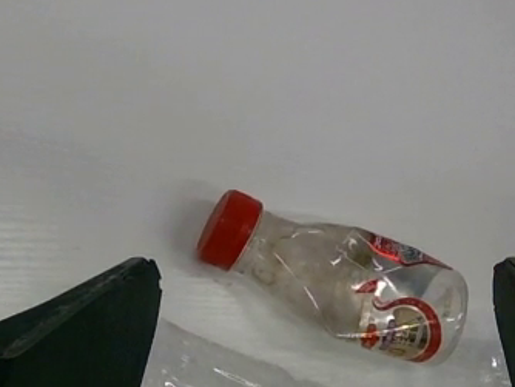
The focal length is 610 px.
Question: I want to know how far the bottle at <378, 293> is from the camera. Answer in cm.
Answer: ~32.2cm

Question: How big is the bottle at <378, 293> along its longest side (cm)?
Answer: ~14.6cm

